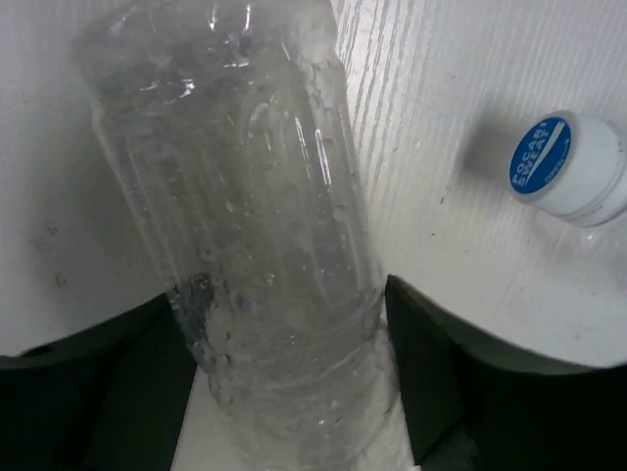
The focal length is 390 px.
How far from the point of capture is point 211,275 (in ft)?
0.438

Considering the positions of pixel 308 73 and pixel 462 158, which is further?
pixel 462 158

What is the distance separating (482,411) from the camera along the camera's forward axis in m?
0.068

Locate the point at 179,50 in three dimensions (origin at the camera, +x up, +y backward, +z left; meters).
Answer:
(0.058, -0.115, 0.040)

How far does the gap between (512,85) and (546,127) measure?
0.104 feet

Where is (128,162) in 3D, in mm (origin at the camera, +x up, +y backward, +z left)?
(25, -122, 59)

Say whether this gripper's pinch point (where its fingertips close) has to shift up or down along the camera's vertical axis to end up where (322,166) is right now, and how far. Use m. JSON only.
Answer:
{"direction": "up", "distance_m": 0.042}

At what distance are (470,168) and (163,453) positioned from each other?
140 mm

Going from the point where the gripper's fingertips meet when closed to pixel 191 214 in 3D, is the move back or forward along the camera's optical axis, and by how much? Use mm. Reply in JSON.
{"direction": "back", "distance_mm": 23}

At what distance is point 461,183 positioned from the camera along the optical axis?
0.147 meters

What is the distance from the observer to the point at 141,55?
115 millimetres

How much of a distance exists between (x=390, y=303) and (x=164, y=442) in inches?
3.43

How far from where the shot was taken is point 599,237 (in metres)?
0.163

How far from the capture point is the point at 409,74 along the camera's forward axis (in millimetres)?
131

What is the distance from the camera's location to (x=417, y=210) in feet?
0.488

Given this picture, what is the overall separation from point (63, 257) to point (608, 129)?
0.181 m

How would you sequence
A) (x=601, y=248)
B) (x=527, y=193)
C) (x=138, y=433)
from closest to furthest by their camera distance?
(x=138, y=433) → (x=527, y=193) → (x=601, y=248)

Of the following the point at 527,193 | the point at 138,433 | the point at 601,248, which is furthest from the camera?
the point at 601,248

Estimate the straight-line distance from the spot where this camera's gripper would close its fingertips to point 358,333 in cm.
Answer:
3.1

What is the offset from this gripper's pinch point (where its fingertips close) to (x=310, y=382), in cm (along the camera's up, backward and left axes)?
(-3.9, -0.1, -0.5)

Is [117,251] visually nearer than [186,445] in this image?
Yes

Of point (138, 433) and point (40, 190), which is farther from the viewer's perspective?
point (40, 190)

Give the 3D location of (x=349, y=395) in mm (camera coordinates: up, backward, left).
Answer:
(-63, -157, -15)

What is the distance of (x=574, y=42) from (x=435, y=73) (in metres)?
0.052

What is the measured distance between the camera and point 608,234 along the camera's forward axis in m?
0.163

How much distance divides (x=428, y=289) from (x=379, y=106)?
77 mm

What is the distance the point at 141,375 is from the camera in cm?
9.2
